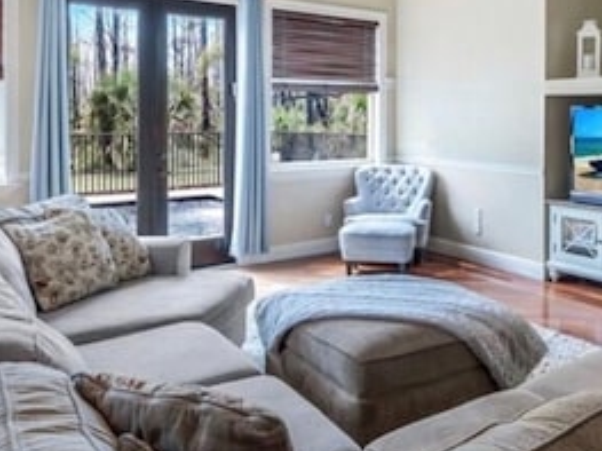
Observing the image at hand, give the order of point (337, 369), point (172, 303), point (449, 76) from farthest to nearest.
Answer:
point (449, 76), point (172, 303), point (337, 369)

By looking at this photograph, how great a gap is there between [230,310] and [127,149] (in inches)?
100

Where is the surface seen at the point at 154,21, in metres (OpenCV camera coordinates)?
(-1.17, -1.67, 5.17)

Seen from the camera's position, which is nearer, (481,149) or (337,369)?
(337,369)

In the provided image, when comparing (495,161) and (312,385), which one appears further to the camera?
(495,161)

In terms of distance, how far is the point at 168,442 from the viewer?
1229 mm

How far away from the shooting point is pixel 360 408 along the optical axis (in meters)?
2.43

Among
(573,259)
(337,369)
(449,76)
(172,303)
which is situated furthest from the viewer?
(449,76)

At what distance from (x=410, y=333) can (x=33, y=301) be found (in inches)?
64.0

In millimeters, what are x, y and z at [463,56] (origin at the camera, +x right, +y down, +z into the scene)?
(1514, -1568, 5588)

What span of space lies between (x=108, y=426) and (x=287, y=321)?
5.32ft

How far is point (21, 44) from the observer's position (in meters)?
4.66

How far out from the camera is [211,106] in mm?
5599

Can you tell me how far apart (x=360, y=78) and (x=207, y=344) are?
419cm

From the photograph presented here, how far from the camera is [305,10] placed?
5.74 m

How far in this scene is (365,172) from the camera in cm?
611

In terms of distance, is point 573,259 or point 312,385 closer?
point 312,385

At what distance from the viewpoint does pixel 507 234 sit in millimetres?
5401

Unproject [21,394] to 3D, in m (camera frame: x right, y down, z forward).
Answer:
(-0.49, 0.29, 1.28)

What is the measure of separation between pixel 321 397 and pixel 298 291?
0.60 m

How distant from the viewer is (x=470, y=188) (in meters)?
5.69

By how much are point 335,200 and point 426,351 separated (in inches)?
149

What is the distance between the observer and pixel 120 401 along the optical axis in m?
1.31
